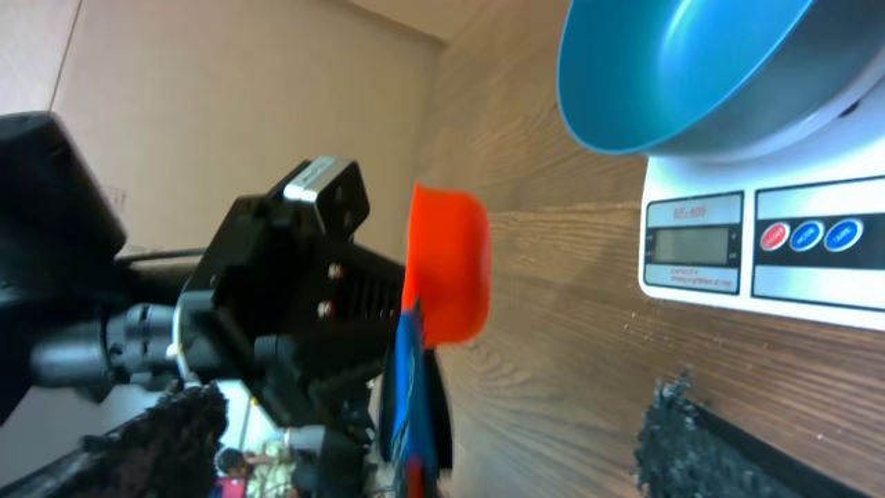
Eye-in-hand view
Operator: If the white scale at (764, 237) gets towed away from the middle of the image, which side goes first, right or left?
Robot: right
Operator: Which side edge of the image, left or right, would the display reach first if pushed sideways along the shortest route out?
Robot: right
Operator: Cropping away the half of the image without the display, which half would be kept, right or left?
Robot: right
